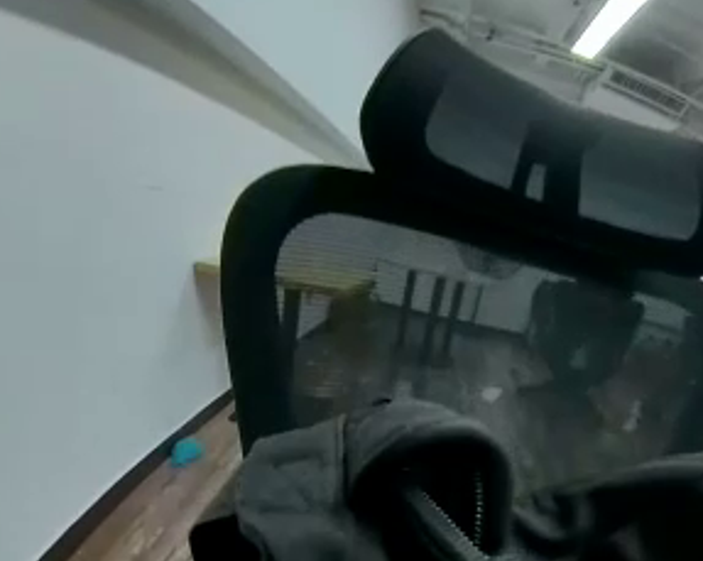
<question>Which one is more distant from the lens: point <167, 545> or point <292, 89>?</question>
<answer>point <292, 89></answer>
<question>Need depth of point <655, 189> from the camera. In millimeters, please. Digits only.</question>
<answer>271</answer>
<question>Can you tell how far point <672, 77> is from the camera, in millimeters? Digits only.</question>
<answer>2790</answer>
